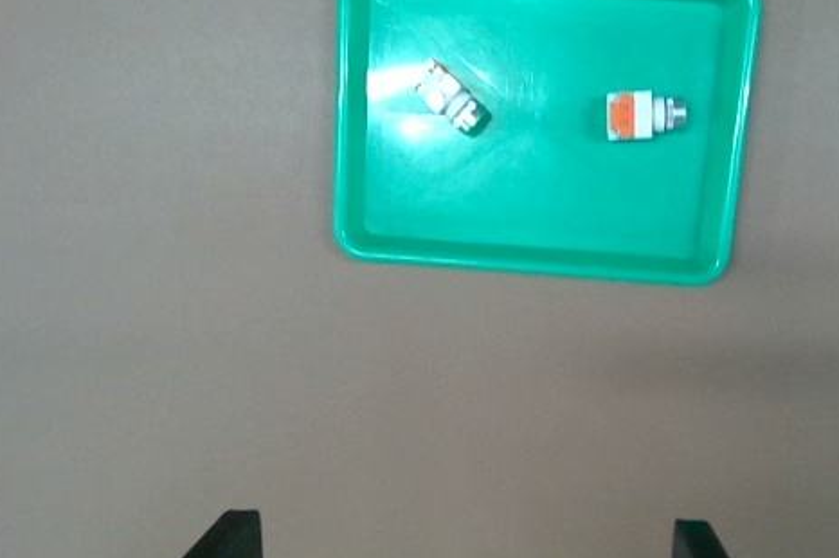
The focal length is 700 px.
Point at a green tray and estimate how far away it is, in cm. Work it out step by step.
Location: (532, 197)
Endpoints: (338, 102), (744, 129)
Span in pixels = √((744 - 338)² + (129 - 102)²) = 407 px
Physical span ≈ 33.5 cm
Depth = focal length × physical span / span in pixels = 700 × 33.5 / 407 = 57.6 cm
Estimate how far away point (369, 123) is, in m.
0.604
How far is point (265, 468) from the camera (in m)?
0.675
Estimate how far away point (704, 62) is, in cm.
58.0
